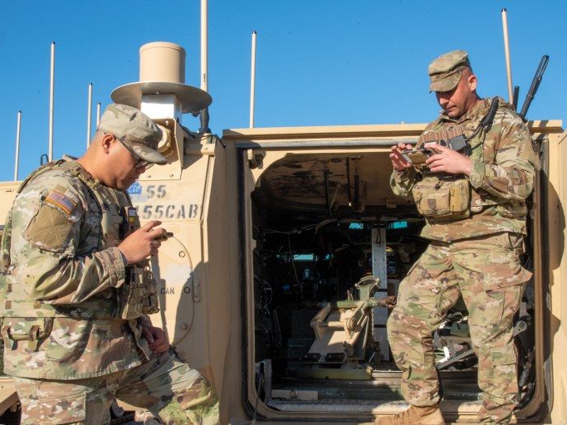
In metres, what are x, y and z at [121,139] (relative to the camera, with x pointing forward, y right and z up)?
(2.85, -0.66, 0.30)

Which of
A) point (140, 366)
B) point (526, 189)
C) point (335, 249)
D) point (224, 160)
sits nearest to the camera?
point (140, 366)

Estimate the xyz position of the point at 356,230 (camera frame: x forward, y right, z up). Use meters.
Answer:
(7.81, 0.81, -0.20)

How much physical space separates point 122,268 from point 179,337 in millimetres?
1214

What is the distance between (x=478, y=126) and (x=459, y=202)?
1.52 ft

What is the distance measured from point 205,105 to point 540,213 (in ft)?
7.13

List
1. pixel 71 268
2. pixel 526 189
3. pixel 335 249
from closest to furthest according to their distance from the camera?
pixel 71 268
pixel 526 189
pixel 335 249

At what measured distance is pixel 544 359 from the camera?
4.18 meters

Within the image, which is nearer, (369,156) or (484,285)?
(484,285)

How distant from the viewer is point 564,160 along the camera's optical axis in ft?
13.5

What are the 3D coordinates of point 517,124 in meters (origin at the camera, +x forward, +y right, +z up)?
(3.78, 1.25, 0.47)

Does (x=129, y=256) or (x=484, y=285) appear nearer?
(x=129, y=256)

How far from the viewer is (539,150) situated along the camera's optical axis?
13.9ft

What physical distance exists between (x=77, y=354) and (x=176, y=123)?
5.59 feet

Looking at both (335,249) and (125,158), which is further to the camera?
(335,249)

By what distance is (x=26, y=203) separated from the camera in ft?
8.70

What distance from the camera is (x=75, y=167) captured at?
2882mm

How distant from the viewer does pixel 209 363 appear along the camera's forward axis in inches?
150

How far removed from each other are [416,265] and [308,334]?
3149 mm

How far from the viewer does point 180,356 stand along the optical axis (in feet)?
12.3

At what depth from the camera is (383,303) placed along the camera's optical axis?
616 cm

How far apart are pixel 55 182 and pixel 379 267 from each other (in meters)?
5.07

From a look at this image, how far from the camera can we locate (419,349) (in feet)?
12.8
